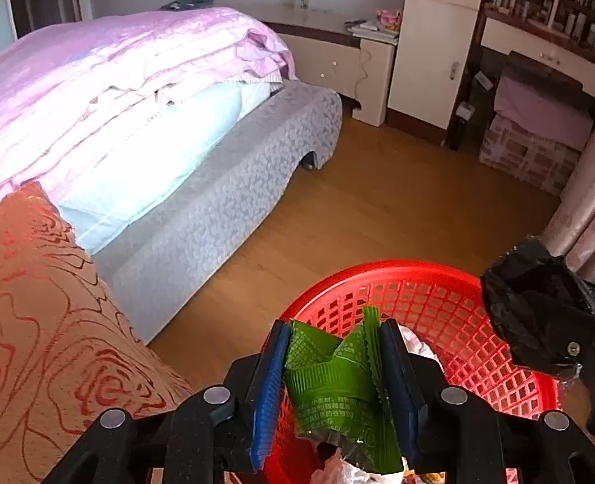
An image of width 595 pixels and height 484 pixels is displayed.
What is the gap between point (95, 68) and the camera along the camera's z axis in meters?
0.538

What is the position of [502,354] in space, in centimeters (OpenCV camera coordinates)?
(15.7, 8.8, 22.5)

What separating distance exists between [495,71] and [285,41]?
954 mm

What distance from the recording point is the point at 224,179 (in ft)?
2.588

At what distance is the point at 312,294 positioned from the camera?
0.231 metres

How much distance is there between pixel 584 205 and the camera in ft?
1.791

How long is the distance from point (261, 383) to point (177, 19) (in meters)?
0.973

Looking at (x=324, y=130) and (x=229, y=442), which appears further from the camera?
(x=324, y=130)

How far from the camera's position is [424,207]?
1.087m

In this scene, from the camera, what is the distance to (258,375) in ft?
0.288

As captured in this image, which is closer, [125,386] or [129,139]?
[125,386]

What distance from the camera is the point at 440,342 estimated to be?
27.6cm

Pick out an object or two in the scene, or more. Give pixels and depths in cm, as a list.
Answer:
- crumpled green foil snack wrapper (337, 378): 9.4 cm
- wooden floor (388, 210): 107.5 cm
- round red plastic lattice basket (421, 300): 26.0 cm

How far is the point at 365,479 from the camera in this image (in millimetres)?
153

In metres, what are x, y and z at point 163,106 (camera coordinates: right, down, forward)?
(-0.293, -0.290, 0.670)

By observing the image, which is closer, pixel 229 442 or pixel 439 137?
pixel 229 442

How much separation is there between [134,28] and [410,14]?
3.080 feet

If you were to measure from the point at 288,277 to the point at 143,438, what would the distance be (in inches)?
33.53
